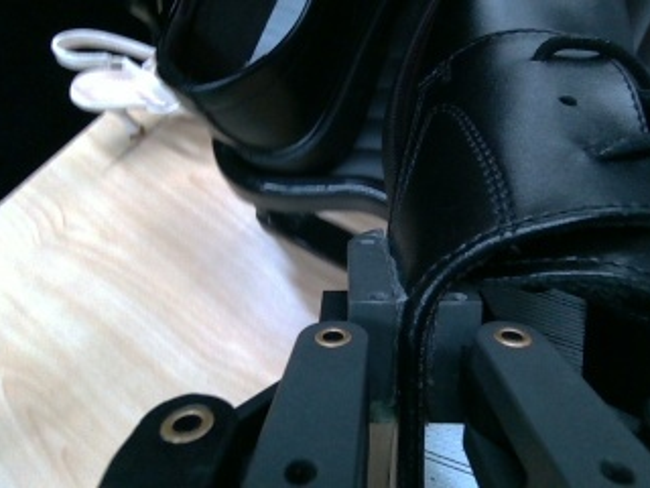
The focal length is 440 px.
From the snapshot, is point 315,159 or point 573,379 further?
point 315,159

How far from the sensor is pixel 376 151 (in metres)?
0.253

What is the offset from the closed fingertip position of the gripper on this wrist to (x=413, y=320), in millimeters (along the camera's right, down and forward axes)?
(-1, 6, -30)

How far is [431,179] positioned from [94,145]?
48.0 cm

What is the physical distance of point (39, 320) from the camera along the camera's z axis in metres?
0.392

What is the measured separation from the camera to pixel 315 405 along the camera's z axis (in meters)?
0.060

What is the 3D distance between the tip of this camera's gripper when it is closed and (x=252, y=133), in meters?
0.136

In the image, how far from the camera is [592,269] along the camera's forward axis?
0.255 feet

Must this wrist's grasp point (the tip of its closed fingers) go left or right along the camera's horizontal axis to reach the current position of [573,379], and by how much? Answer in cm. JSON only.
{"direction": "right", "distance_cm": 1.8}

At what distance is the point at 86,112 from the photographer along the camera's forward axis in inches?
20.89

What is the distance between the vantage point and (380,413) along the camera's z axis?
0.084 meters

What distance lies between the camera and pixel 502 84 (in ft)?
0.350

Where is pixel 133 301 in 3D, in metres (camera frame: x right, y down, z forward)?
(-0.159, 0.048, 0.379)

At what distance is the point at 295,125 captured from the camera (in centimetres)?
22.5

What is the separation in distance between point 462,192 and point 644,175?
3.5 cm

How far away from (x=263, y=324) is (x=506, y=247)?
0.282 meters

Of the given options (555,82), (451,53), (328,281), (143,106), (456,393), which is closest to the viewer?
(456,393)

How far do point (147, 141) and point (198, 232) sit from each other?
5.61 inches

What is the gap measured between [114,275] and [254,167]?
20.7cm

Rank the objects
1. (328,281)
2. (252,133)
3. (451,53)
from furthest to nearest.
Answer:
(328,281)
(252,133)
(451,53)

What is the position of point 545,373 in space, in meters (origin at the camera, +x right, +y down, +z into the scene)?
(0.033, 0.019, 0.063)

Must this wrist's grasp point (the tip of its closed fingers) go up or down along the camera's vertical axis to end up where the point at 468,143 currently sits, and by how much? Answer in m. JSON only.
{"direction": "up", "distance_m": 0.031}

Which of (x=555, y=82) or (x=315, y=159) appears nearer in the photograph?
(x=555, y=82)

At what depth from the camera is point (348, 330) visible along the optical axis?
78mm

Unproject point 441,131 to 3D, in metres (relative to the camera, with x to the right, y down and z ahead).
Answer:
(0.030, -0.029, 0.111)

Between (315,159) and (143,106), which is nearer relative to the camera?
(315,159)

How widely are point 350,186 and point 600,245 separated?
17.7 centimetres
